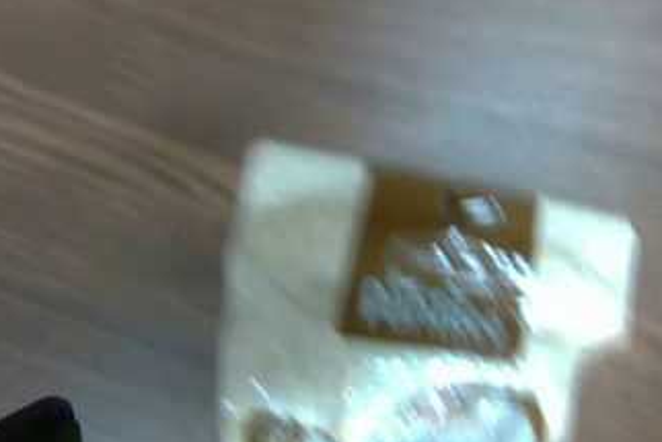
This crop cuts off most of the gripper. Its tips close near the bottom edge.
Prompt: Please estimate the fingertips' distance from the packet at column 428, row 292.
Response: Approximately 16.7 cm

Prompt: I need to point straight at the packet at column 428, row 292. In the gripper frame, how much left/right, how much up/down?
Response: 0.4 cm right, 7.6 cm down

